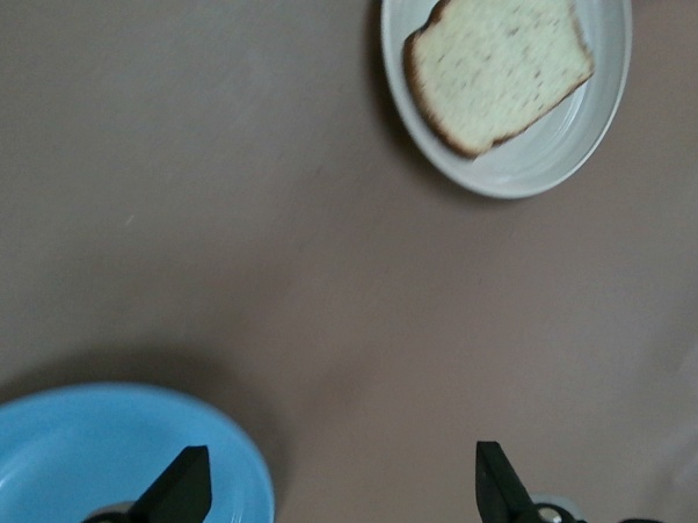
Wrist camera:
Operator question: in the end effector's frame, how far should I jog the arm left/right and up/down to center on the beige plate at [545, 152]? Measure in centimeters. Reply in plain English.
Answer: The sideways and vertical offset from the gripper's axis to the beige plate at [545, 152] is 13.8cm to the right and 14.5cm up.
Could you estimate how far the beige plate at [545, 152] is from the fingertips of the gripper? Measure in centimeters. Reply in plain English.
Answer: The beige plate at [545, 152] lies roughly 27.2cm from the fingertips.
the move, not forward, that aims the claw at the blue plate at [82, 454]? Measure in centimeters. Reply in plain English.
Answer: The sideways and vertical offset from the gripper's axis to the blue plate at [82, 454] is 15.8cm to the left and 4.4cm down.
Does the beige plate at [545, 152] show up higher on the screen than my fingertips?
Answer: Yes.
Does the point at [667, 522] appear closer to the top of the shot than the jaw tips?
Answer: No.
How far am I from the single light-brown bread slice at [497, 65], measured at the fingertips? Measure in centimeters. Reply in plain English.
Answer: From the end effector fingertips to the single light-brown bread slice at [497, 65] it is 26.7cm.
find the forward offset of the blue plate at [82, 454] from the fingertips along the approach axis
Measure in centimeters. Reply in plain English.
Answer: Depth-wise, along the approach, the blue plate at [82, 454] lies in front of the fingers by 8.9cm.
